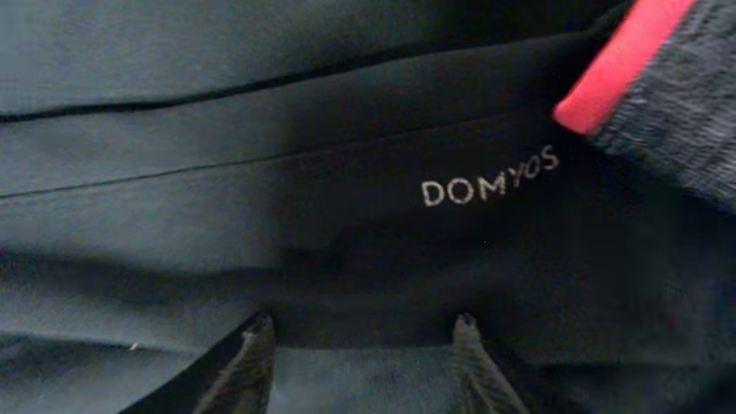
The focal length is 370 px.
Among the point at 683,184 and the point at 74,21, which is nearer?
the point at 683,184

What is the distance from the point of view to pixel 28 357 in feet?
0.36

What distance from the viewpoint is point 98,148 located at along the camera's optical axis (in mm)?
103

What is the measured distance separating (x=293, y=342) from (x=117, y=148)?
7.2cm

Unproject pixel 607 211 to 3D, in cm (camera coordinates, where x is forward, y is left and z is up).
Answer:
(9.2, -6.0, -0.1)

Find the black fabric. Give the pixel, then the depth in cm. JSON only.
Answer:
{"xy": [289, 148], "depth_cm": 9.6}

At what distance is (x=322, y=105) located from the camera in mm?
94

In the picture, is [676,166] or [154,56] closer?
[676,166]

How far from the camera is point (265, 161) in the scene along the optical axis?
0.10m

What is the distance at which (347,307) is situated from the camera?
99 mm

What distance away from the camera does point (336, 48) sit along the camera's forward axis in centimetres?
9.8

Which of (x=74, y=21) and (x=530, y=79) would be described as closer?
(x=530, y=79)

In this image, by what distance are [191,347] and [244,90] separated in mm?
71

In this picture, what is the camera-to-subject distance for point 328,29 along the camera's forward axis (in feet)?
0.32

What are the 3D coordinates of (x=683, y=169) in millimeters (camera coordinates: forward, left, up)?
(72, -62, 7)

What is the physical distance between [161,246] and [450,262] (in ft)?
0.26

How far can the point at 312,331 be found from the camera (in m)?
0.10

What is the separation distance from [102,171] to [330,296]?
0.07 metres
